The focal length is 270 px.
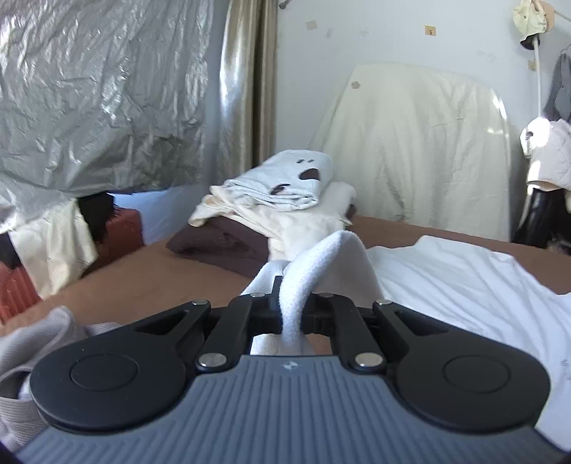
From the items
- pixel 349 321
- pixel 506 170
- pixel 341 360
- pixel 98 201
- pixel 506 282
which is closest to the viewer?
pixel 341 360

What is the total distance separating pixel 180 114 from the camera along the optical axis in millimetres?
939

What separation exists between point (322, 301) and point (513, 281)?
57.5 centimetres

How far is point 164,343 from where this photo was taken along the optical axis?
6.4cm

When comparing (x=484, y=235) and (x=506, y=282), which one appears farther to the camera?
(x=484, y=235)

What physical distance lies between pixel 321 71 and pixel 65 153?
4.000ft

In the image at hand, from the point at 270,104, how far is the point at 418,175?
851 millimetres

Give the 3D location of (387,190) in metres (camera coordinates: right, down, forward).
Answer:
(0.359, -0.127, 0.915)

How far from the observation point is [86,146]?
55.0 centimetres

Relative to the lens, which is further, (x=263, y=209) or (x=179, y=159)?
(x=179, y=159)

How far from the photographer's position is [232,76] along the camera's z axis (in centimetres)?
105.4

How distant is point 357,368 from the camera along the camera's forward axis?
0.057 metres

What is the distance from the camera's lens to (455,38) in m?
0.904

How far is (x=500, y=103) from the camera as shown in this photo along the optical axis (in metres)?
0.734

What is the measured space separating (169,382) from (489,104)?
1.193 m

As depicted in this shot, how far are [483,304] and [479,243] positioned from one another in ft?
1.164

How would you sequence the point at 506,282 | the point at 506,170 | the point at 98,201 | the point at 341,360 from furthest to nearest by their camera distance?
the point at 506,170, the point at 98,201, the point at 506,282, the point at 341,360

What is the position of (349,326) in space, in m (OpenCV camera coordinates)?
(0.019, 0.032, 0.078)

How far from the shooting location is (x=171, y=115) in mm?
891

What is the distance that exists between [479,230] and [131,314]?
3.519 feet

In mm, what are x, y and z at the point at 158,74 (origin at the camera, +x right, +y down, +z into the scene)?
(-476, -552, 776)

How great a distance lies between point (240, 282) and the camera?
0.444 meters

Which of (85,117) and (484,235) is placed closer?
(85,117)
